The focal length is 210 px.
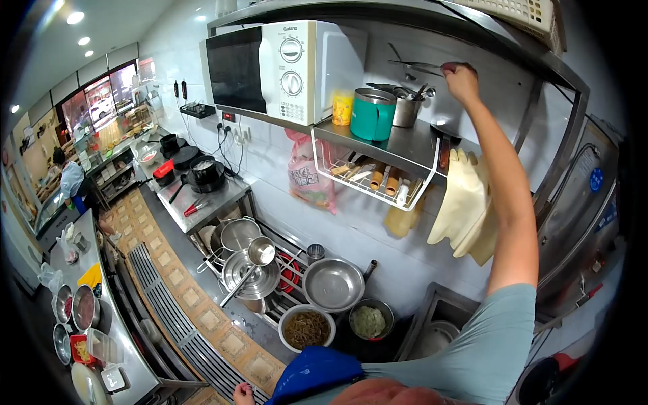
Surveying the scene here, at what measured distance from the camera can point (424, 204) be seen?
75.1 cm

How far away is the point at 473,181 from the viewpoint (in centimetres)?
33.6

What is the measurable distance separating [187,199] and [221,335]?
42.57 inches

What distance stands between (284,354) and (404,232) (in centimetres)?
129.3

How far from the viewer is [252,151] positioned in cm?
122.4

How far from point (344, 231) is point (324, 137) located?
730mm

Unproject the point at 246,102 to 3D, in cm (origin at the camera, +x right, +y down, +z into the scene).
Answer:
(-44.4, -56.4, 119.9)

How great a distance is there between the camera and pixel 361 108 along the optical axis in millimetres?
423

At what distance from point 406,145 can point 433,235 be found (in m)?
0.23

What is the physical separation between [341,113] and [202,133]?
4.709 ft

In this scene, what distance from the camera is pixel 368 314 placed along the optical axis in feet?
4.21

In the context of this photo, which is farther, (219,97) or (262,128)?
(219,97)

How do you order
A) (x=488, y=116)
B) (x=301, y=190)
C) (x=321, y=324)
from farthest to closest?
1. (x=321, y=324)
2. (x=301, y=190)
3. (x=488, y=116)

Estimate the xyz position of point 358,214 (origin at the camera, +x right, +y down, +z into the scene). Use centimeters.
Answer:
(20.6, 11.7, 97.9)

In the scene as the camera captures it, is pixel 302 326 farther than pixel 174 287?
No

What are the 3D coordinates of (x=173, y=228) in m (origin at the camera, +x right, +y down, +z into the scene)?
(-1.660, 0.452, 1.962)

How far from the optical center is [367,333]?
1.16m

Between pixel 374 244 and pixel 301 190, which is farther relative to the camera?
pixel 374 244

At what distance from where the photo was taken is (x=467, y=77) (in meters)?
0.29

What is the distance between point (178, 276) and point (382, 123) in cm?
206.2

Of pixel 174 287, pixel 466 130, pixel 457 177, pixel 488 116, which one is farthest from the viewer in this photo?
pixel 174 287

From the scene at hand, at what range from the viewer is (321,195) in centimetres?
90.1

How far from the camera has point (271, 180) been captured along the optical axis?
1.31 meters
